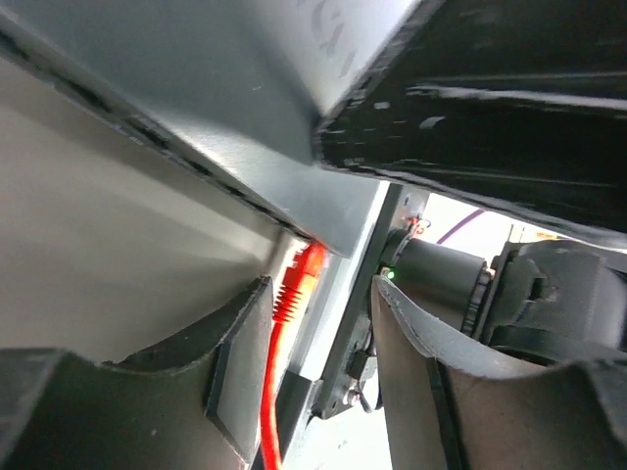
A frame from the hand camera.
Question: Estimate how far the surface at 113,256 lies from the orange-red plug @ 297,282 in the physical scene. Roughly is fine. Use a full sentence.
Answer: The surface at 113,256 lies at a distance from the orange-red plug @ 297,282 of about 7 cm.

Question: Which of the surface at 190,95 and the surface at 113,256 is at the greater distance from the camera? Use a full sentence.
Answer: Between the surface at 190,95 and the surface at 113,256, the object deeper in the scene is the surface at 113,256.

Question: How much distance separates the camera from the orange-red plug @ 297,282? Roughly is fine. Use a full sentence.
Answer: From the lens, the orange-red plug @ 297,282 is about 15 cm away.

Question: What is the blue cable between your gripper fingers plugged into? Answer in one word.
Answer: Red

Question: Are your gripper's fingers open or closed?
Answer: Open, with a gap between them

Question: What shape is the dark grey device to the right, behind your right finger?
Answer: Its visible body is roughly cylindrical.

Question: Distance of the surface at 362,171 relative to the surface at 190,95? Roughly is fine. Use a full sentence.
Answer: Going straight from the surface at 190,95 to the surface at 362,171 covers 5 cm.

